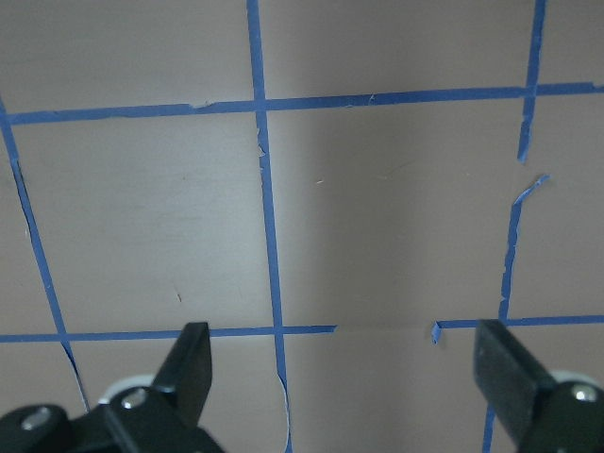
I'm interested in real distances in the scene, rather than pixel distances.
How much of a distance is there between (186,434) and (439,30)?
378 millimetres

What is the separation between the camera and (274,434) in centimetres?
52.7

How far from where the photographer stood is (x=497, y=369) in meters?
0.126

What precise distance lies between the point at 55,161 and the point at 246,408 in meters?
0.335

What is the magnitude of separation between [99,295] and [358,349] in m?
0.283

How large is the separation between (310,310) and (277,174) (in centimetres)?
15.1

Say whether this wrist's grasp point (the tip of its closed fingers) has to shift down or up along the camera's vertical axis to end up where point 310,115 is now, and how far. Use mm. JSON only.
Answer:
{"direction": "up", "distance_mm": 138}

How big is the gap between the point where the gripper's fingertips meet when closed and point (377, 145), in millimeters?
276

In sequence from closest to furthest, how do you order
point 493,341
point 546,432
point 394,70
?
point 546,432
point 493,341
point 394,70

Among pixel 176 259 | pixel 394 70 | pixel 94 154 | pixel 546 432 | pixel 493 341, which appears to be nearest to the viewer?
pixel 546 432

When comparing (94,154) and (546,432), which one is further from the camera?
(94,154)

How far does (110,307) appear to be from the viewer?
1.547 ft

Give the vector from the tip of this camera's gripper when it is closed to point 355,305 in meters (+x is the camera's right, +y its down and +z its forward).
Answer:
(0.037, 0.046, 0.305)

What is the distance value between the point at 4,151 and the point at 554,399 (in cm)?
48.0

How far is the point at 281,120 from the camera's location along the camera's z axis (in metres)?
0.400

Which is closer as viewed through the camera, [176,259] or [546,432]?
[546,432]

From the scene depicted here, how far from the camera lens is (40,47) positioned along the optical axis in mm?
382

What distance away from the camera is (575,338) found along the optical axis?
47.3cm

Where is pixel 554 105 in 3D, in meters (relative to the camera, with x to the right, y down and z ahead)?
(0.217, -0.107, 0.390)

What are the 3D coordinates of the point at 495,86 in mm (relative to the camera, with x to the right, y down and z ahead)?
(163, -122, 386)

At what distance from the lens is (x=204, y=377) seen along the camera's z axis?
135 mm

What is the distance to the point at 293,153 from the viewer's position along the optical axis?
410 millimetres

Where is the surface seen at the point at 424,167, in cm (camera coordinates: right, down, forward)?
(10.7, -5.4, 41.2)

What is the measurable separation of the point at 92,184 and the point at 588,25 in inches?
18.28

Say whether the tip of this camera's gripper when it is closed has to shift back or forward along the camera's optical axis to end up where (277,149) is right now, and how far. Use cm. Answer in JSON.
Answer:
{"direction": "forward", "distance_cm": 25.0}

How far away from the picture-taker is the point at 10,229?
443mm
